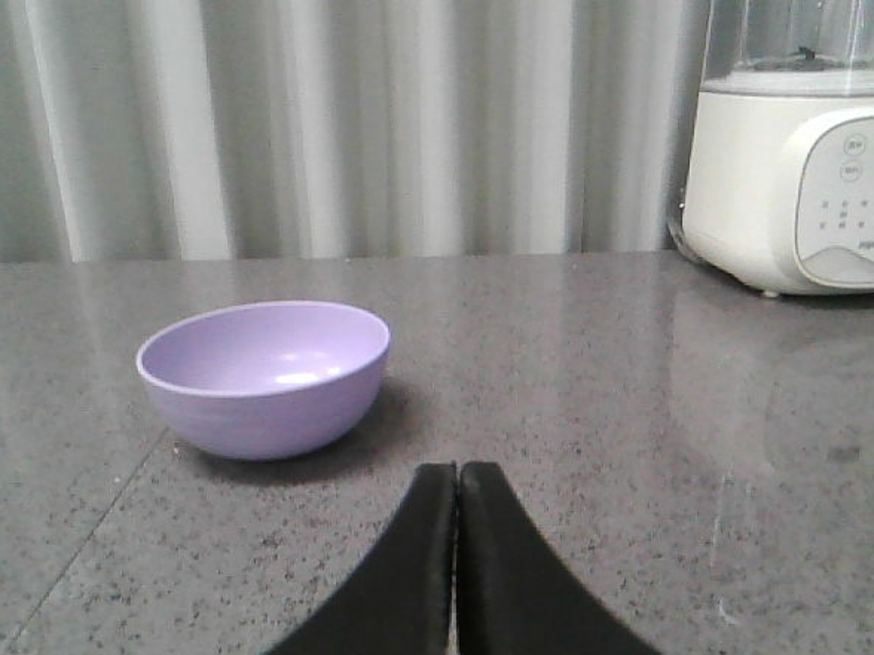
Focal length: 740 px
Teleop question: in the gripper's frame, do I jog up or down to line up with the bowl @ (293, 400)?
Down
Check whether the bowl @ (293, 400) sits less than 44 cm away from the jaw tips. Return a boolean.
True
